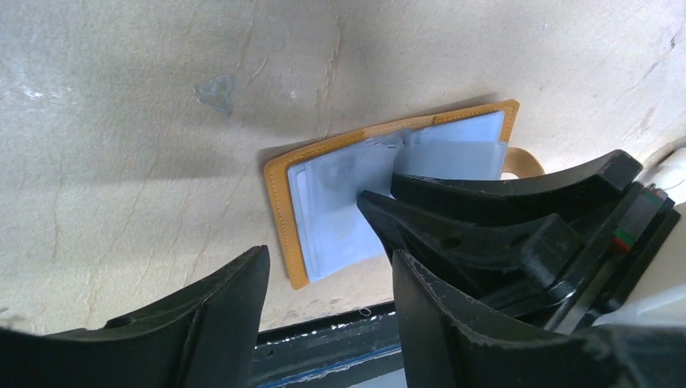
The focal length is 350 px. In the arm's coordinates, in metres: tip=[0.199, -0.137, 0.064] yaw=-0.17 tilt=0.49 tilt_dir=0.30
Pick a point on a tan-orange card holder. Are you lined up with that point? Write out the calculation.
Tan-orange card holder: pixel (522, 165)
Going straight down, the gripper lands at: (290, 189)
Offset right in the picture ≈ 0.183 m
Offset up in the picture ≈ -0.028 m, after correcting for the viewing angle (in raw pixels, the point is above the landing spot)
Picture right, in the arm's axes = (cos(yaw), sin(yaw)) = (cos(-0.17), sin(-0.17)) = (0.986, -0.169)
Picture up, in the arm's axes = (-sin(yaw), cos(yaw)) = (0.169, 0.986)
Move = offset right · picture right + offset up · picture up = 0.183 · (0.986, -0.169) + (-0.028) · (0.169, 0.986) = (0.176, -0.059) m
Target = tip + move = (0.199, -0.137) + (0.176, -0.059) = (0.375, -0.196) m
Distance to move = √(0.176² + (-0.059)²) = 0.186 m
Lined up (within 0.02 m)? 0.186 ≥ 0.02, so no
